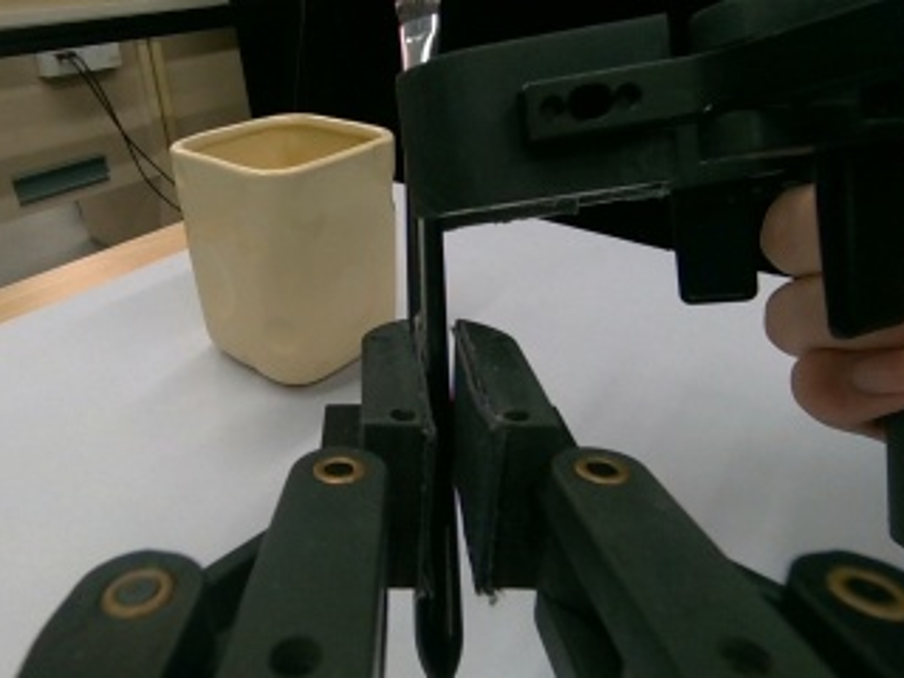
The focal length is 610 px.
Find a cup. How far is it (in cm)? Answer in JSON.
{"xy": [281, 176], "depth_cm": 23.5}
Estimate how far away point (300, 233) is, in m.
0.248
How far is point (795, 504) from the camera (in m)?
0.228
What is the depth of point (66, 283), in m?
0.423
